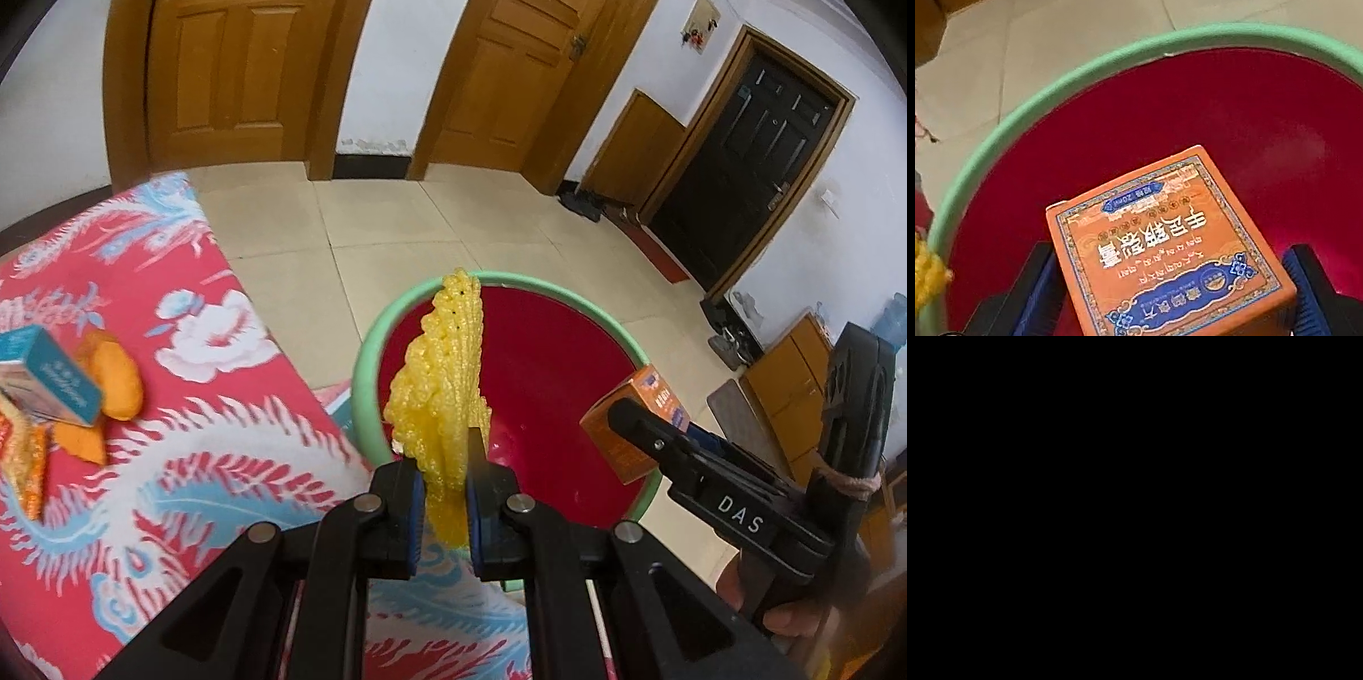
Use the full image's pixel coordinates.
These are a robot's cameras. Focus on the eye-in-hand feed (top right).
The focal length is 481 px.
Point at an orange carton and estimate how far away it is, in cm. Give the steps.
Position in the image: (1169, 270)
Opposite edges: (1078, 322), (1266, 241)
Apparent size = √((1266 − 1078)² + (322 − 241)²) = 205 px
True size ≈ 4.3 cm
Depth = focal length × true size / apparent size = 481 × 4.3 / 205 = 10.1 cm
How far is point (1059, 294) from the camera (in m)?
0.107
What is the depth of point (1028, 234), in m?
0.275
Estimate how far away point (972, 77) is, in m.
1.343
